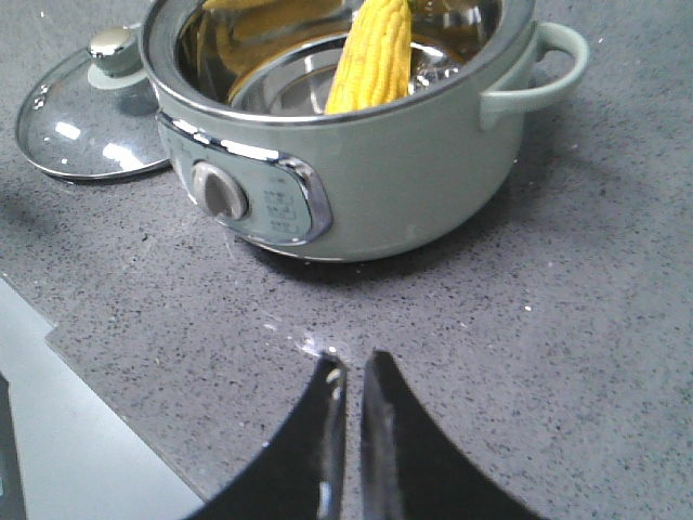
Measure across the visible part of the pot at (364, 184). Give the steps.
Actual size ≈ 21.4 cm
Opposite edges: (159, 131), (522, 131)
Size in pixels = 522 - 159 = 363 px
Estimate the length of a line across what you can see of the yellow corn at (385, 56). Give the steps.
Actual size ≈ 4.6 cm
Opposite edges: (342, 55), (409, 58)
Size in pixels = √((409 - 342)² + (58 - 55)²) = 67 px
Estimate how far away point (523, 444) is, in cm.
27.7
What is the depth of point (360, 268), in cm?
35.8
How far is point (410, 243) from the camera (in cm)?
32.6
